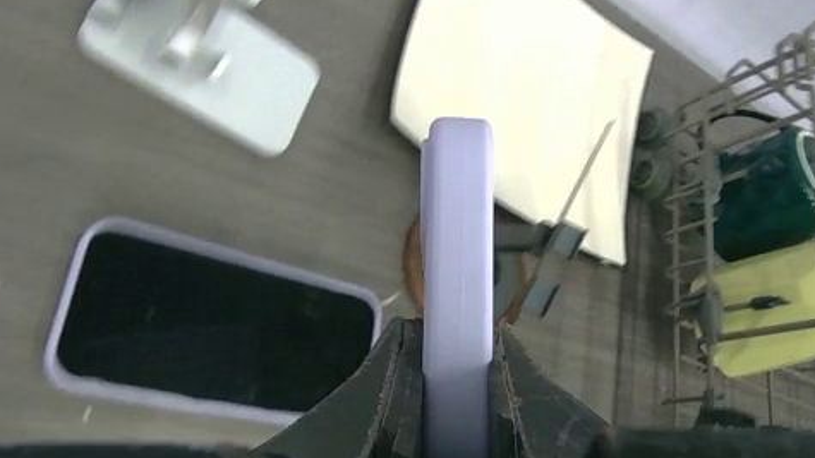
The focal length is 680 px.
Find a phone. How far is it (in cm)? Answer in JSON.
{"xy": [175, 321], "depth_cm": 30.6}
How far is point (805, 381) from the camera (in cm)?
60.7
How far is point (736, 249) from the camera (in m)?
0.509
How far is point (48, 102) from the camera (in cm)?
30.1
